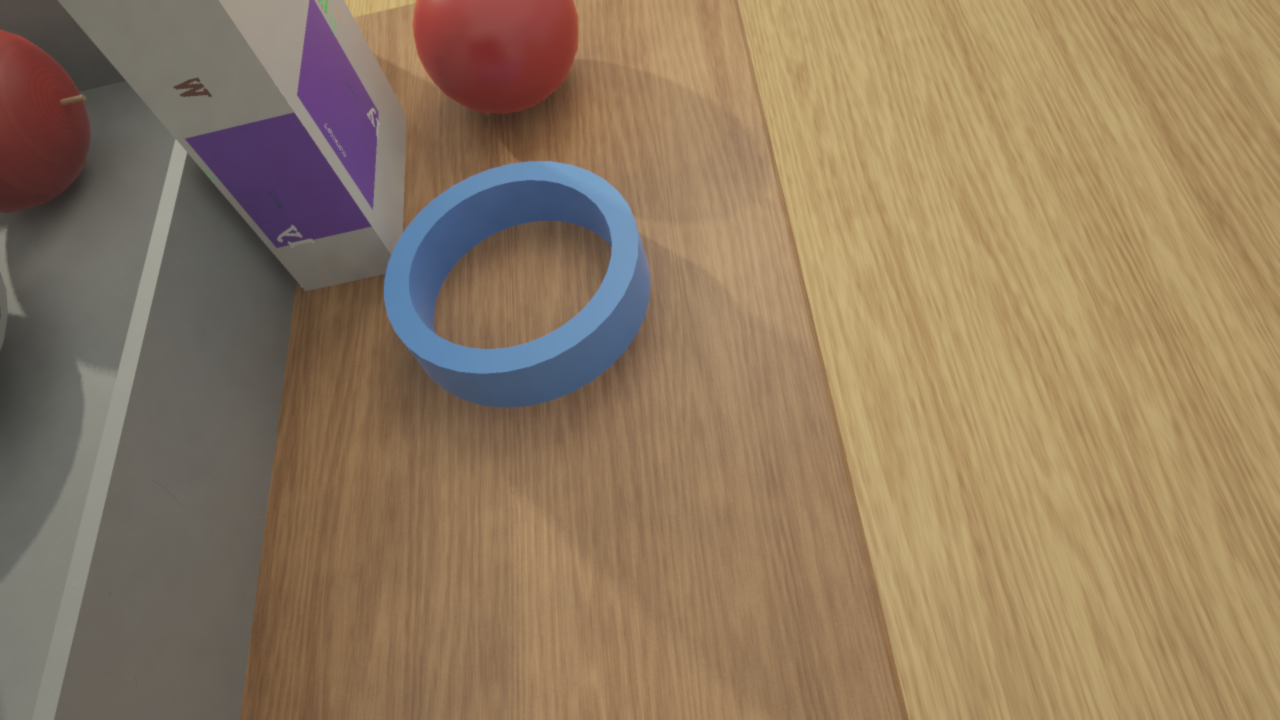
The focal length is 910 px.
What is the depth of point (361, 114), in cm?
35.7
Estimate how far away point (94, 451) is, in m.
0.345
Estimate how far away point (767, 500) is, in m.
0.287
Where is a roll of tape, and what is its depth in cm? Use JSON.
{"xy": [488, 216], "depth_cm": 36.0}
